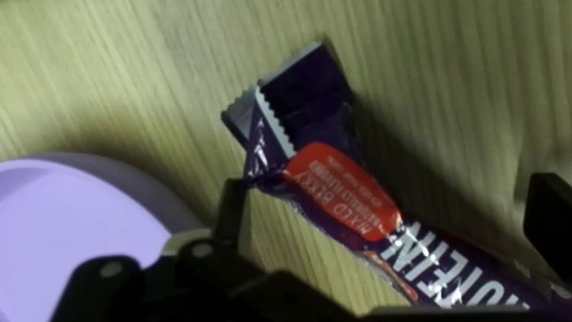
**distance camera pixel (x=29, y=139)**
225mm from the camera.

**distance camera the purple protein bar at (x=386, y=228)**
152mm from the camera.

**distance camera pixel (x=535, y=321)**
91mm from the camera.

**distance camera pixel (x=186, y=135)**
199mm from the camera.

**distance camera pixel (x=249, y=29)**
171mm from the camera.

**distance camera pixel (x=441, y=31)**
153mm from the camera.

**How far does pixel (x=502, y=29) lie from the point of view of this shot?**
Maybe 147mm.

